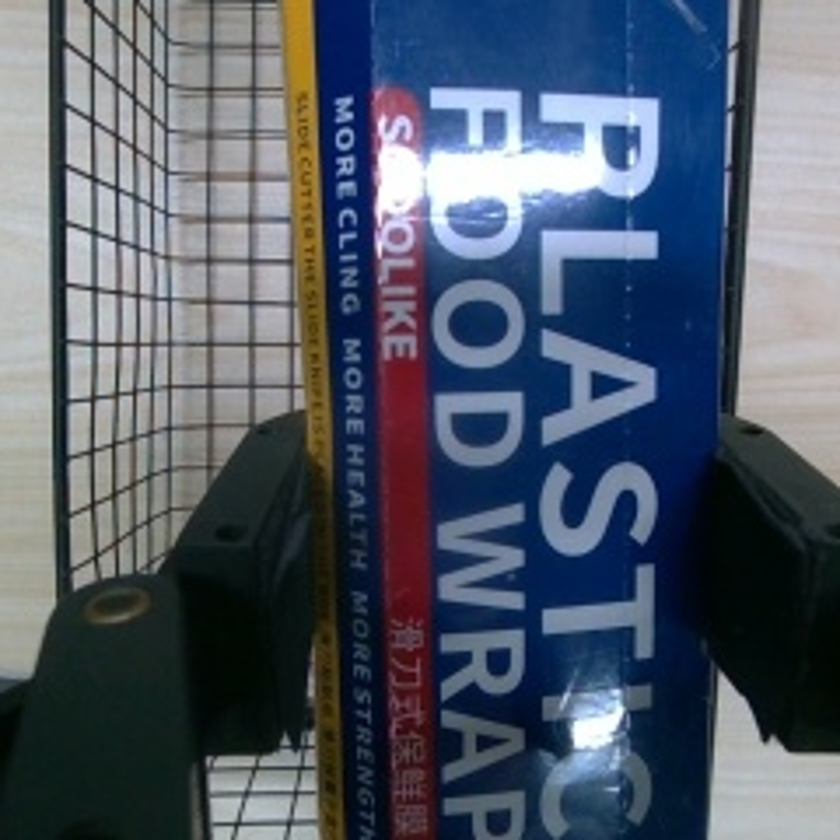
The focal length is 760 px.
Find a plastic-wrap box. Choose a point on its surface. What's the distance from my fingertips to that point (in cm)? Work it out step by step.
Where the fingertips would meet: at (495, 470), depth ≈ 11.4 cm
Plastic-wrap box: at (505, 127), depth ≈ 7.8 cm
Forward = object depth - fingertip depth = 7.8 - 11.4 = -3.6 cm
Right of the fingertips ≈ -0.2 cm
Down from the fingertips ≈ -3.8 cm
Straight-line distance = sqrt(forward^2 + right^2 + down^2) = sqrt((-3.6)^2 + (-0.2)^2 + (-3.8)^2) = 5.2 cm
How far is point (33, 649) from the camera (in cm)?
24.9
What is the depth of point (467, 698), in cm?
8.4
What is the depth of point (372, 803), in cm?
8.6
